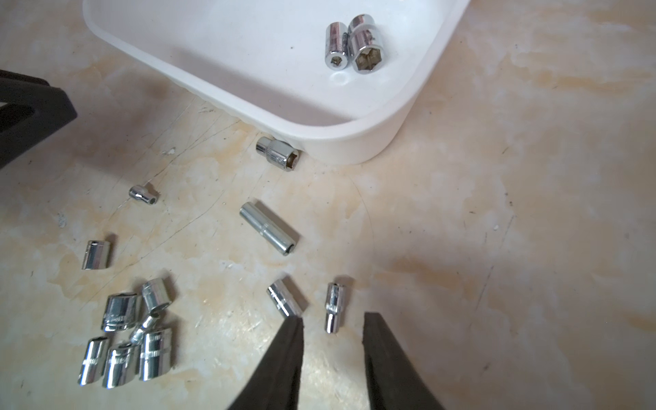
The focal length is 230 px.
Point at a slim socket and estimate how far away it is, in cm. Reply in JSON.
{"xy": [251, 214], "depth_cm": 16.2}
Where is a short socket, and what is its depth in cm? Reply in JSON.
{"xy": [338, 54], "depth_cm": 17.2}
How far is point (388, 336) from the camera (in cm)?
7.9
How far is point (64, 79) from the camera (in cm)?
25.3
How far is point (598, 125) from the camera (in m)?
0.143
